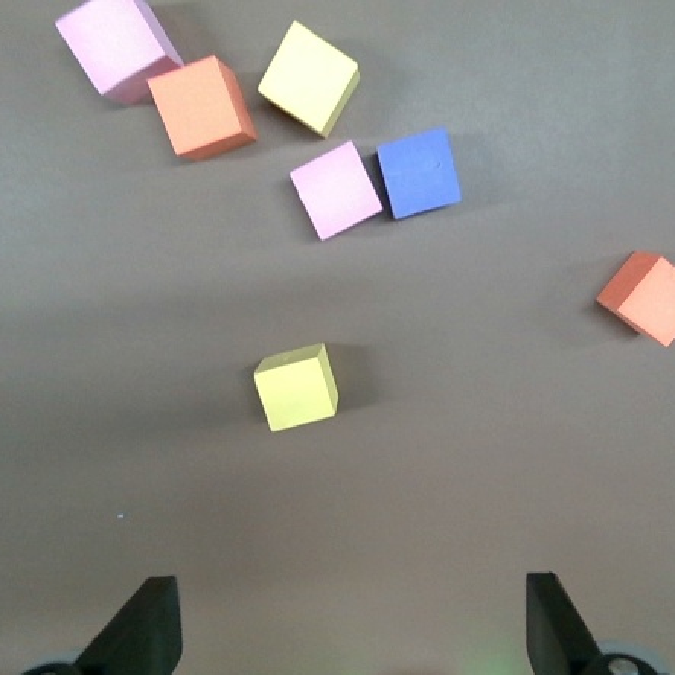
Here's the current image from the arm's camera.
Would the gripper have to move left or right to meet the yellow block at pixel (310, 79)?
Left.

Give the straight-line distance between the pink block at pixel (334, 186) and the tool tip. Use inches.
15.4 inches.

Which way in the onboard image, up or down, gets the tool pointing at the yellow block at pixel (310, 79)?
Up.

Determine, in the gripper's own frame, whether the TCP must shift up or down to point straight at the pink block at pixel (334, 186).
Up.

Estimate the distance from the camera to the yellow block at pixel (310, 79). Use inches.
18.4 inches.

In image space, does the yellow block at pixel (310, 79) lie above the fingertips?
Yes.

